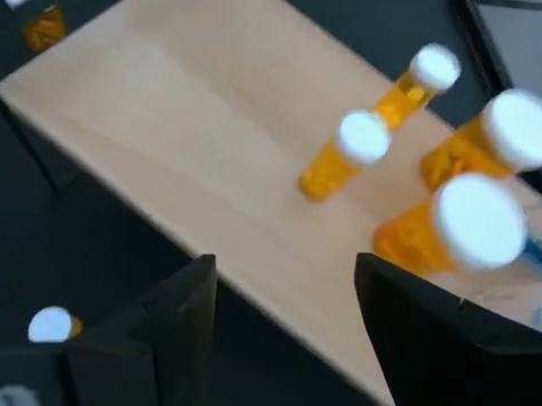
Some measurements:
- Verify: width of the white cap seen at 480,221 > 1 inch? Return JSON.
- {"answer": true}
